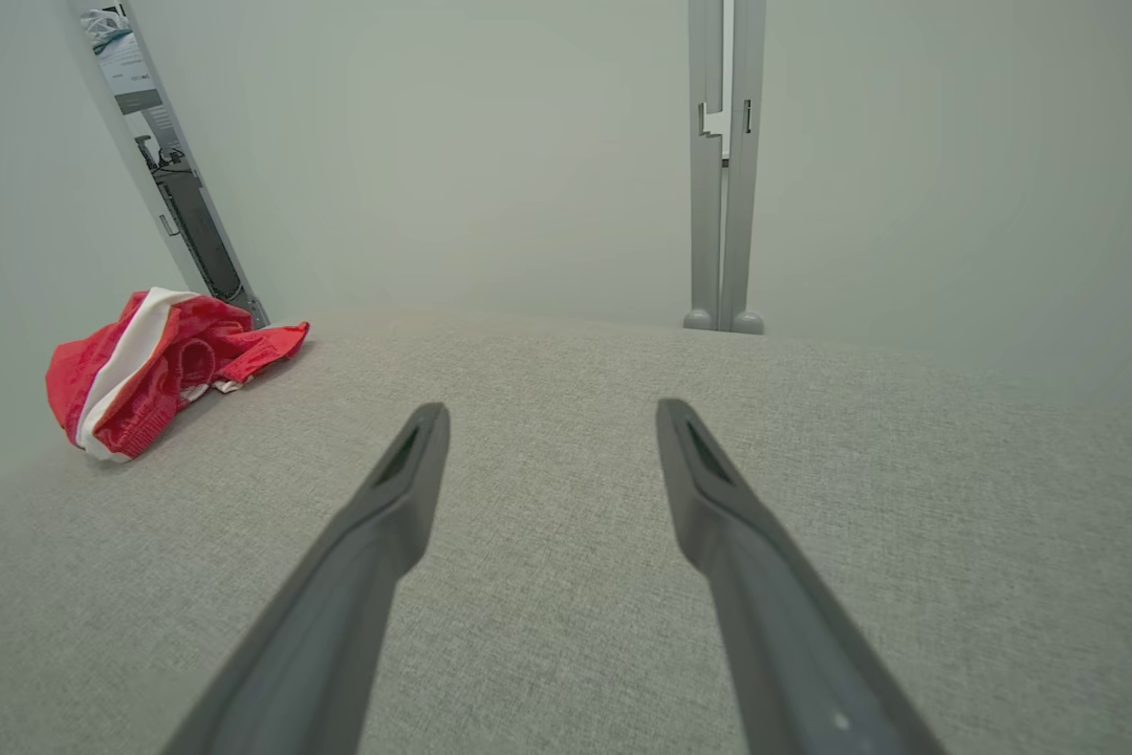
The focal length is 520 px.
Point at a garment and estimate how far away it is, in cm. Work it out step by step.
Location: (150, 368)
Edge pixels: (58, 424), (238, 308)
Size in the image = √((238 - 58)² + (424 - 308)²) = 214 px
Physical size ≈ 16.3 cm
Depth = focal length × physical size / size in the image = 520 × 16.3 / 214 = 39.6 cm
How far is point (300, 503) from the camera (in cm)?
29.8
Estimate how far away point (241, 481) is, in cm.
32.7
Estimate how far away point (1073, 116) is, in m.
0.459
